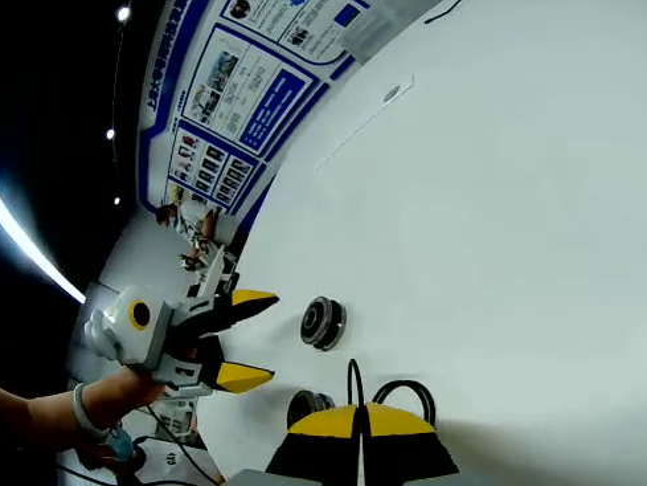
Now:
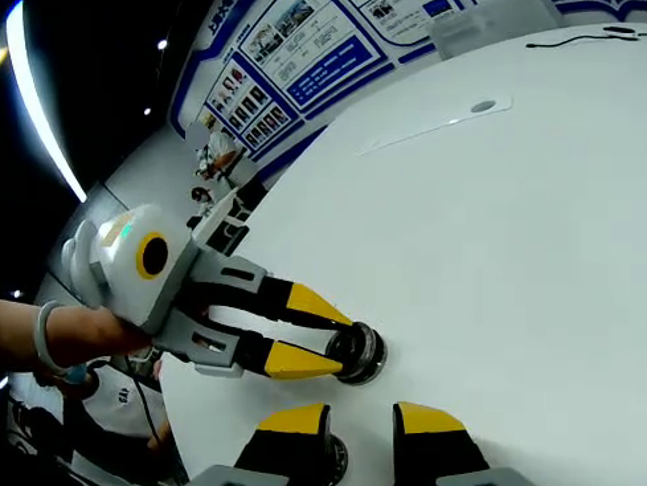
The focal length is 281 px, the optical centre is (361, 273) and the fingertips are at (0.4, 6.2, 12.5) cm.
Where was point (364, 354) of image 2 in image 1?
[323, 320]
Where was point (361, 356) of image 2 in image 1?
[322, 322]
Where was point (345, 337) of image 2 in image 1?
[310, 310]
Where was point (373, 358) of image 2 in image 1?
[332, 320]
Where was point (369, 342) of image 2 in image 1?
[326, 308]
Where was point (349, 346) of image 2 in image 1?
[313, 317]
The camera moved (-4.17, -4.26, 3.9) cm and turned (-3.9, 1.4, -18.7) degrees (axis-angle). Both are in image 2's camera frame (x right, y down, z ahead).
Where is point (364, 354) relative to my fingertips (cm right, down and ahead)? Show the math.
In image 1: (323, 320)
Lens distortion: small
Without the rotation = (323, 320) rotated by (3.9, -1.4, 18.7) degrees = (306, 285)
Disparity in y = 285 - 354 = -69 px
Pixels from centre = 285 - 273 = 12 px
Depth = (focal length * move down - pixels from centre * move ahead) / disparity = (281 * (-4.26) - 12 * 3.9) / (-69) = (-1197.06 - 46.8) / (-69) = -1243.86 / (-69) = 18.0 cm
Right of the camera: about 0.2 cm
Down from the camera: about 5.4 cm
Offset = (right, down, depth) - fingertips = (0.2, 5.4, 18.0) - (0.4, 6.2, 12.5) = (-0.2, -0.8, 5.5) cm
Between the fingers? no
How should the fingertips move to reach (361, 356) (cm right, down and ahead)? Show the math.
In image 1: (322, 322)
Lens distortion: small
Without the rotation = (322, 322) rotated by (3.9, -1.4, 18.7) degrees = (305, 287)
Disparity in y = 287 - 356 = -69 px
Pixels from centre = 287 - 273 = 14 px
Depth = (focal length * move down - pixels from centre * move ahead) / disparity = (281 * (-4.26) - 14 * 3.9) / (-69) = (-1197.06 - 54.6) / (-69) = -1251.66 / (-69) = 18.1 cm
Right of the camera: about 0.1 cm
Down from the camera: about 5.5 cm
Offset = (right, down, depth) - fingertips = (0.1, 5.5, 18.1) - (0.4, 6.2, 12.5) = (-0.3, -0.7, 5.6) cm
Between the fingers? no
